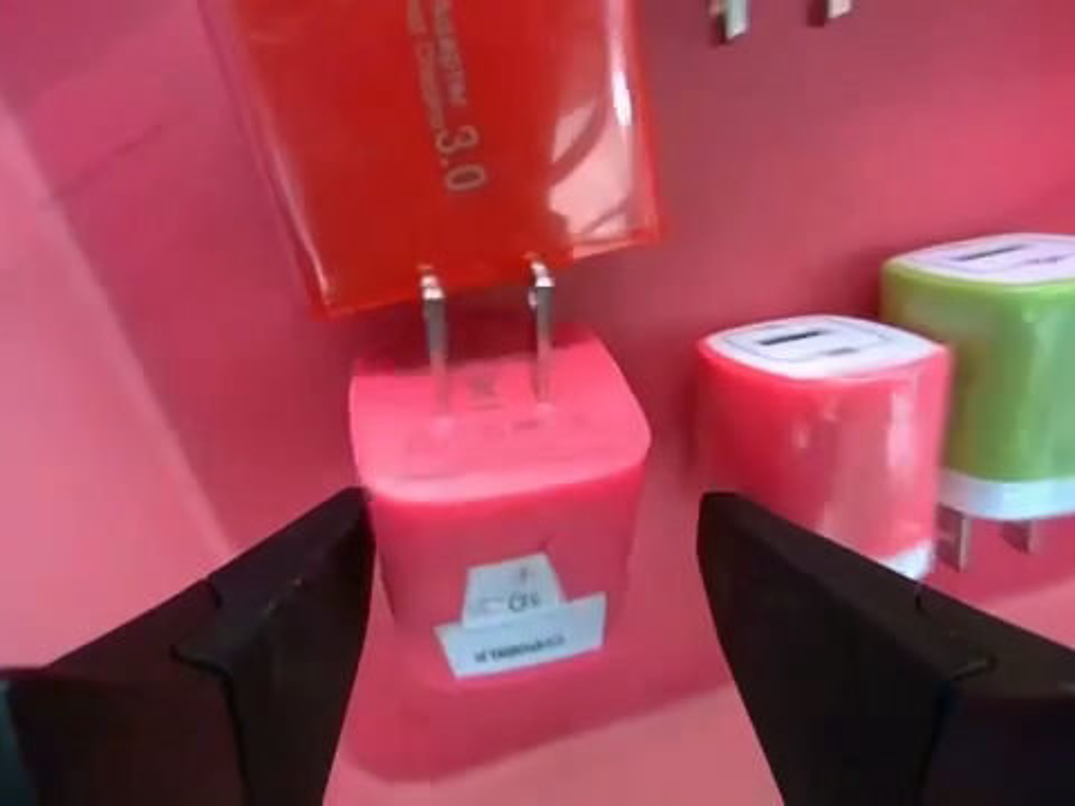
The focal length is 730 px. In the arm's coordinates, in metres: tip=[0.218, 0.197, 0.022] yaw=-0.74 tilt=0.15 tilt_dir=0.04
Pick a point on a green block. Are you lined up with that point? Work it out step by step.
Green block: at (1026, 361)
Going straight down, the gripper lands at: (537, 536)
Offset right in the picture ≈ 0.061 m
Offset up in the picture ≈ 0.028 m
Picture right, in the arm's axes = (cos(yaw), sin(yaw)) = (cos(-0.74), sin(-0.74)) = (0.738, -0.674)
Picture up, in the arm's axes = (-sin(yaw), cos(yaw)) = (0.674, 0.738)
Move = offset right * picture right + offset up * picture up = 0.061 * (0.738, -0.674) + 0.028 * (0.674, 0.738) = (0.064, -0.020) m
New position = tip + move = (0.218, 0.197) + (0.064, -0.020) = (0.282, 0.177) m
Length of the move = sqrt(0.064^2 + (-0.020)^2) = 0.067 m
Lined up (within 0.02 m)? 0.067 >= 0.02, so no
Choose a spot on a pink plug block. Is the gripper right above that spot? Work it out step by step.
Pink plug block: at (500, 513)
Going straight down, the gripper lands at: (537, 536)
Offset right in the picture ≈ -0.009 m
Offset up in the picture ≈ 0.013 m
Picture right, in the arm's axes = (cos(yaw), sin(yaw)) = (cos(-0.74), sin(-0.74)) = (0.738, -0.674)
Picture up, in the arm's axes = (-sin(yaw), cos(yaw)) = (0.674, 0.738)
Move = offset right * picture right + offset up * picture up = -0.009 * (0.738, -0.674) + 0.013 * (0.674, 0.738) = (0.002, 0.016) m
New position = tip + move = (0.218, 0.197) + (0.002, 0.016) = (0.220, 0.213) m
Length of the move = sqrt(0.002^2 + 0.016^2) = 0.016 m
Lined up (within 0.02 m)? 0.016 < 0.02, so yes
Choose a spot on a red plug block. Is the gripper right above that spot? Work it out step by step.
Red plug block: at (433, 135)
Going straight down, the gripper lands at: (537, 536)
Offset right in the picture ≈ -0.016 m
Offset up in the picture ≈ 0.055 m
Picture right, in the arm's axes = (cos(yaw), sin(yaw)) = (cos(-0.74), sin(-0.74)) = (0.738, -0.674)
Picture up, in the arm's axes = (-sin(yaw), cos(yaw)) = (0.674, 0.738)
Move = offset right * picture right + offset up * picture up = -0.016 * (0.738, -0.674) + 0.055 * (0.674, 0.738) = (0.025, 0.051) m
New position = tip + move = (0.218, 0.197) + (0.025, 0.051) = (0.243, 0.248) m
Length of the move = sqrt(0.025^2 + 0.051^2) = 0.057 m
Lined up (within 0.02 m)? 0.057 >= 0.02, so no
